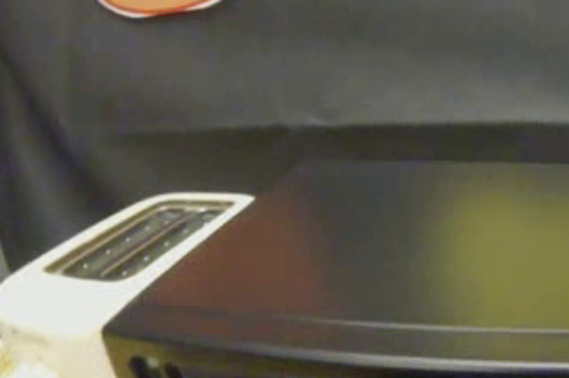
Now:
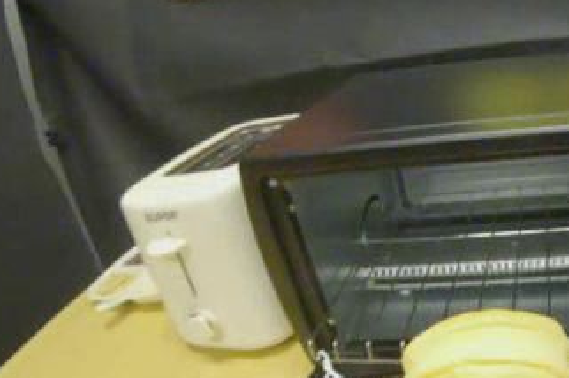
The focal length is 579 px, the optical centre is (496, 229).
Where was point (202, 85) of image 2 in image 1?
[136, 126]
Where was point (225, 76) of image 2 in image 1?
[163, 120]
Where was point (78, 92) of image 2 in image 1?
[10, 110]
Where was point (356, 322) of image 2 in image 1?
out of view
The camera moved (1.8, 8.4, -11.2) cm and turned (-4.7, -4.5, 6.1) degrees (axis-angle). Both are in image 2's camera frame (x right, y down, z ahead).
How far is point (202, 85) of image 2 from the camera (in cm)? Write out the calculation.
In image 1: (136, 126)
Lens distortion: too large to triangulate
Depth by eye: about 69.4 cm
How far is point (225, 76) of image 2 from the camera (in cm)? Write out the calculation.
In image 1: (163, 120)
Lens distortion: too large to triangulate
Depth by eye: about 68.9 cm
